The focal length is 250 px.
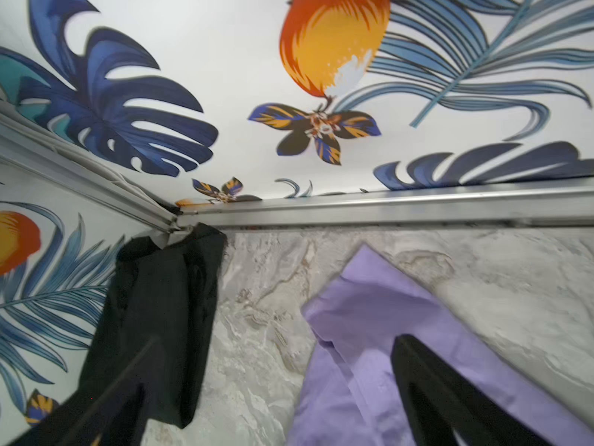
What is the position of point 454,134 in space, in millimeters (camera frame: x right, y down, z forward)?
(145, -78, 241)

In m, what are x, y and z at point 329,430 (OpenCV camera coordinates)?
(0.031, 0.191, 0.260)

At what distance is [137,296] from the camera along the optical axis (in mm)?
372

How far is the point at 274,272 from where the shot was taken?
1.102 feet

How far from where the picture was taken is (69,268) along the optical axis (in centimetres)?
33.2

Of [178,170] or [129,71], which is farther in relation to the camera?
[178,170]

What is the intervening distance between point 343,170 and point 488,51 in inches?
6.32

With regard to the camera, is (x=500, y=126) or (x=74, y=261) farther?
(x=74, y=261)

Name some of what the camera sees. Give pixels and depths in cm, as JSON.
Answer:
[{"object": "folded black shirt", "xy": [157, 309], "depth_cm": 34.0}, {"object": "purple shirt", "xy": [361, 327], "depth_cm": 28.1}]

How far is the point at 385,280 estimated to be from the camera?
0.948 ft

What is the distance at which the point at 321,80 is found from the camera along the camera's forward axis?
0.196 m

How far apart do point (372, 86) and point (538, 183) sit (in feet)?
0.720

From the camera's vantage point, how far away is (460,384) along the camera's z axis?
0.229 ft

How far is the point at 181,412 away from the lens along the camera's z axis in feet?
0.957

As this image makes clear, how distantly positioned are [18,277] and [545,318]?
0.556 meters

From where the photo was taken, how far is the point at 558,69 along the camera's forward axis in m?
0.178

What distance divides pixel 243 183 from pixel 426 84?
0.247 m

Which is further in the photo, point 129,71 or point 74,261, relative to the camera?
point 74,261
